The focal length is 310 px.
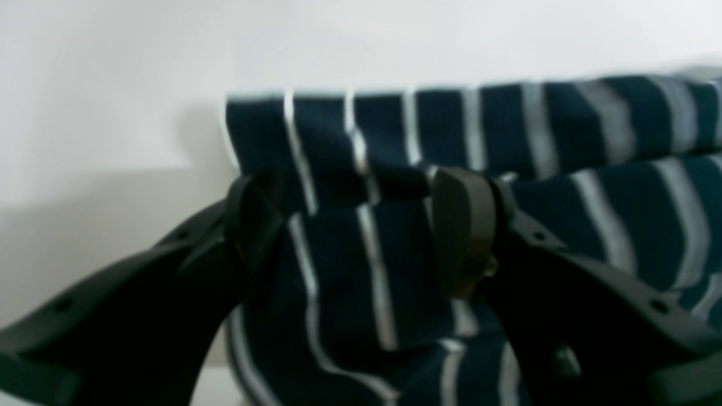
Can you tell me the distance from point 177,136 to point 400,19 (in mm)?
110

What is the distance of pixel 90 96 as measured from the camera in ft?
0.444

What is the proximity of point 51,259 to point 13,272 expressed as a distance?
0.022m

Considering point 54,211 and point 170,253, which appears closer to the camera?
point 170,253

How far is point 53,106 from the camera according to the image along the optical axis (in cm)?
13.6

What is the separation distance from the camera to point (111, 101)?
135mm

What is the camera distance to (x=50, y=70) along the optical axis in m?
0.135

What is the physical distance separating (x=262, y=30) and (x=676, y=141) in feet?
0.623

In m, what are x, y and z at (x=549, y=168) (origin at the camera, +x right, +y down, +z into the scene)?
(0.078, -0.016, 0.131)

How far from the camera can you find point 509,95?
0.136 m

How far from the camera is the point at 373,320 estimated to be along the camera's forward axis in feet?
0.369

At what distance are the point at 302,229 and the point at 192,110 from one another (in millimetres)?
76

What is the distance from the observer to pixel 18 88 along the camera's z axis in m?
0.136

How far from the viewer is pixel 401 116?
0.135 m

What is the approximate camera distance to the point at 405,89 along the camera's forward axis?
0.135 m

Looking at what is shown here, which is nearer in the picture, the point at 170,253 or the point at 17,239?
the point at 170,253

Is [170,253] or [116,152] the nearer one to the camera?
[170,253]

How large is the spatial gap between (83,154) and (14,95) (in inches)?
1.67

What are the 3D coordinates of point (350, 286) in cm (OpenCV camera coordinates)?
(-0.6, 3.0, 11.6)

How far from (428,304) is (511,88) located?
101mm

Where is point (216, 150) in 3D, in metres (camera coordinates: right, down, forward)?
(-0.068, -0.025, 0.137)
